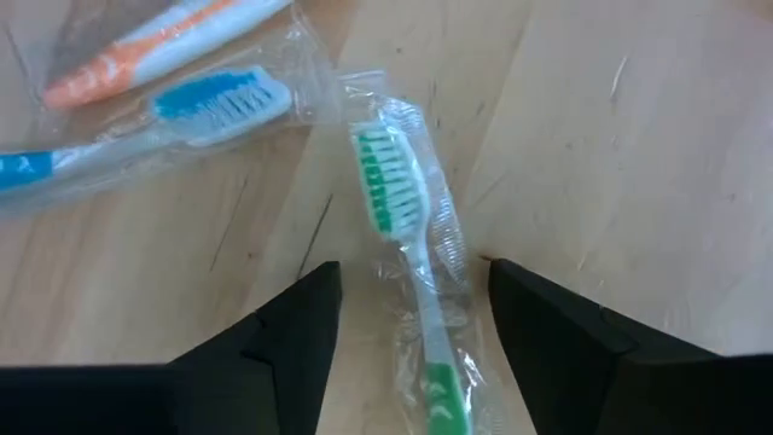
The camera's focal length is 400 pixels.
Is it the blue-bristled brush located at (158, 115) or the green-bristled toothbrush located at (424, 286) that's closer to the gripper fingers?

green-bristled toothbrush

